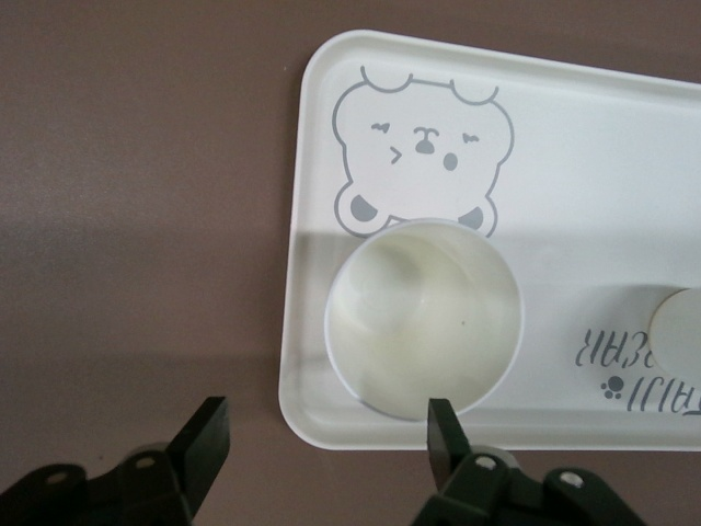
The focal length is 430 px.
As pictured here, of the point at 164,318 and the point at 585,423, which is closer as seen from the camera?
the point at 164,318

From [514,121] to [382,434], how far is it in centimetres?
19.3

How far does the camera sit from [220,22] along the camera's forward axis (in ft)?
0.706

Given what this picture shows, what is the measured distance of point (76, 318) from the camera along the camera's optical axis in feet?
0.715

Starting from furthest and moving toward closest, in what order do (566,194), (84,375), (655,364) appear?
(655,364)
(566,194)
(84,375)

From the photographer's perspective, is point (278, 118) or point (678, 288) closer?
point (278, 118)

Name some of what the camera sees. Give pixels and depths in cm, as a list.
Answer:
- tray (613, 197): 25.3 cm

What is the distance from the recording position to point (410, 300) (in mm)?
239

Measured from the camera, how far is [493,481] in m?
0.104

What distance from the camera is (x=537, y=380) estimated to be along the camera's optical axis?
0.258m

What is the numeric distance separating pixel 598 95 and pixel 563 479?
22.6 centimetres

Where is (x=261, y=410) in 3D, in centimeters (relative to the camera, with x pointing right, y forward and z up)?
(-5.2, 23.6, -8.0)

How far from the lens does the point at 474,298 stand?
0.190m

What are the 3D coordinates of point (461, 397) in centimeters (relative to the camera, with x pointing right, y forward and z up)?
(4.2, 16.7, -5.1)

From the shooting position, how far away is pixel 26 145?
8.16 inches

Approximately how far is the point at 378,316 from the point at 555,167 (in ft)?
0.442

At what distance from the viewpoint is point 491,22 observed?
235mm

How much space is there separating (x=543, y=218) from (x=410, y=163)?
86mm
